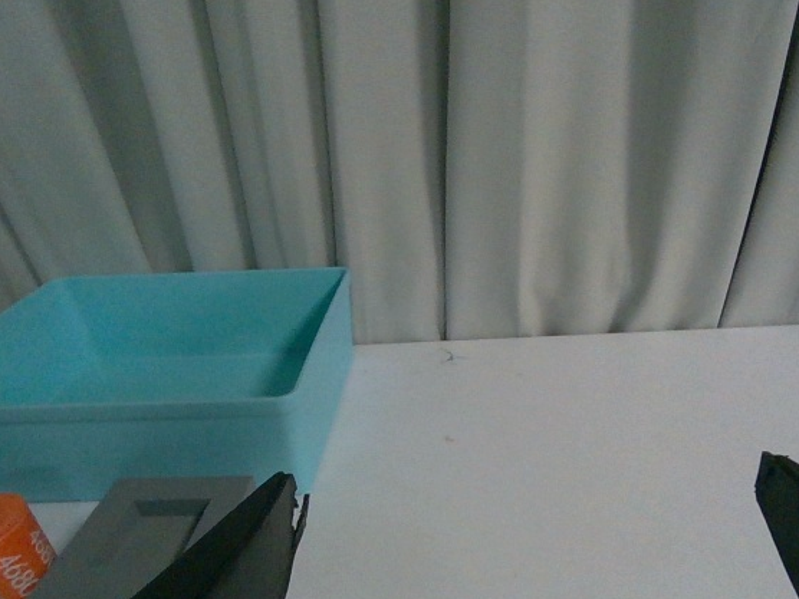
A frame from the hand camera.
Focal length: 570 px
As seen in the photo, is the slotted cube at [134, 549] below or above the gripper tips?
Below.
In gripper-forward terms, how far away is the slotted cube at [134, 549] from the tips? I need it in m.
0.153 m.
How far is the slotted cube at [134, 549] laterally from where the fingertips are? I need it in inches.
7.8 in to the left.
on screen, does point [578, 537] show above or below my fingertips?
Below.
